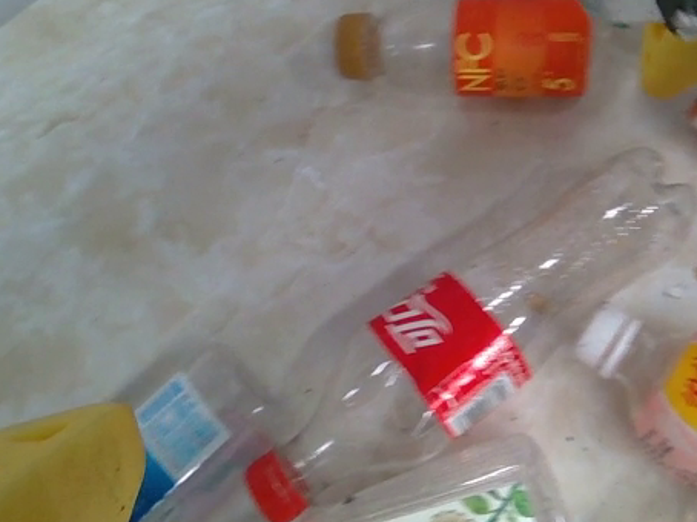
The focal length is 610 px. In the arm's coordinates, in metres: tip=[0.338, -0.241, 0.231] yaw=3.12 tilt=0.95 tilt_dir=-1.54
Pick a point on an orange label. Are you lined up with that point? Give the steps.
Orange label: at (521, 45)
Spot straight below the gripper: (449, 499)
Gap right in the picture ≈ 0.043 m
Gap up in the picture ≈ 0.226 m
Picture right, in the arm's axes = (cos(yaw), sin(yaw)) = (cos(3.12), sin(3.12)) = (-1.000, 0.022)
Picture up, in the arm's axes = (-sin(yaw), cos(yaw)) = (-0.022, -1.000)
Move = gap right · picture right + gap up · picture up = 0.043 · (-1.000, 0.022) + 0.226 · (-0.022, -1.000) = (-0.048, -0.225) m
Goal = tip + move = (0.338, -0.241) + (-0.048, -0.225) = (0.290, -0.466) m
Length of the move = √((-0.048)² + (-0.225)²) = 0.230 m
Lined up (within 0.02 m)? 0.230 ≥ 0.02, so no
